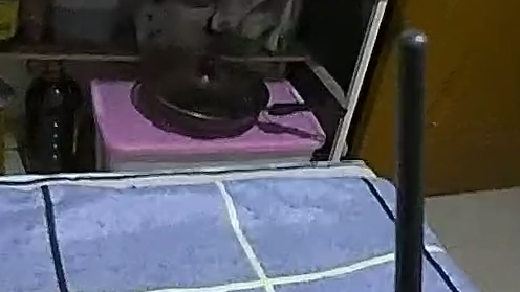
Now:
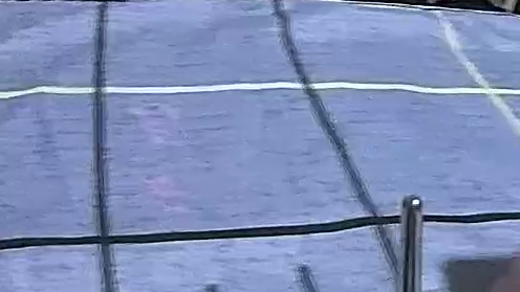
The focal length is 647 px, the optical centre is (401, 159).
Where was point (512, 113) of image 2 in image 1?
out of view
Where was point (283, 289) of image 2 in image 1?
out of view
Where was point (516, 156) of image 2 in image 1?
out of view
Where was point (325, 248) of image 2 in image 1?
out of view
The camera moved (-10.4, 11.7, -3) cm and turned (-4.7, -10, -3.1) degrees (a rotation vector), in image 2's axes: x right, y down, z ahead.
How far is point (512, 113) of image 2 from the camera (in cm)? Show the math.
In image 1: out of view, so can't triangulate
Depth by eye ≈ 55.6 cm
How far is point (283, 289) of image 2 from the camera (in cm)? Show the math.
In image 1: out of view, so can't triangulate
Depth by eye ≈ 34.6 cm
